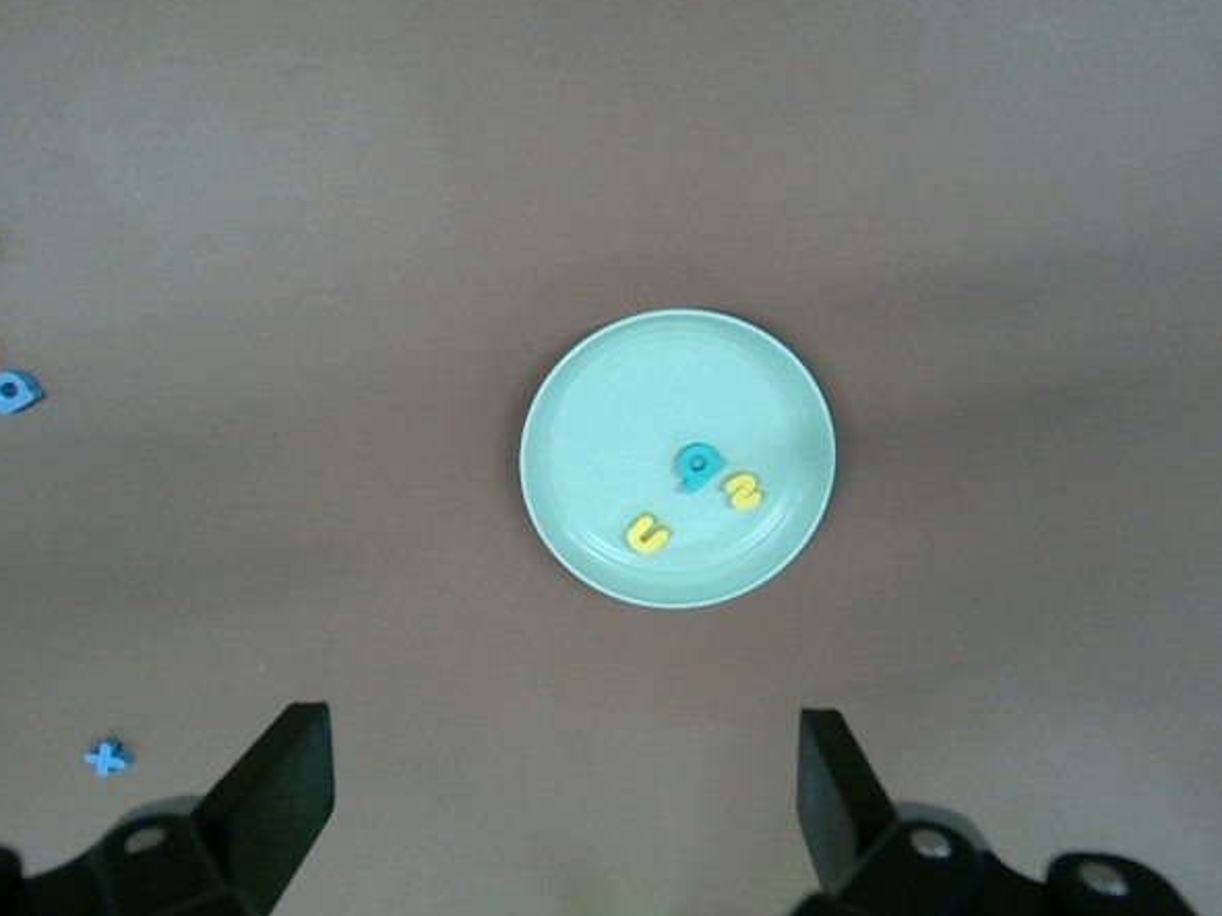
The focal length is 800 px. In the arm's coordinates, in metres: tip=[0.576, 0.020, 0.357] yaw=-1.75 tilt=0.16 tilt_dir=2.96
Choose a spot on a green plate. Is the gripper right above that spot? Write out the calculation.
Green plate: at (600, 420)
Where the gripper would land: (602, 378)
Offset right in the image: about -0.001 m
Offset up in the image: about -0.028 m
Image right, in the arm's axes = (cos(yaw), sin(yaw)) = (cos(-1.75), sin(-1.75)) = (-0.178, -0.984)
Image up, in the arm's axes = (-sin(yaw), cos(yaw)) = (0.984, -0.178)
Move = offset right * image right + offset up * image up = -0.001 * (-0.178, -0.984) + (-0.028) * (0.984, -0.178) = (-0.027, 0.006) m
New position = tip + move = (0.576, 0.020) + (-0.027, 0.006) = (0.549, 0.026) m
Distance to move = sqrt((-0.027)^2 + 0.006^2) = 0.028 m
Lined up (within 0.02 m)? 0.028 >= 0.02, so no
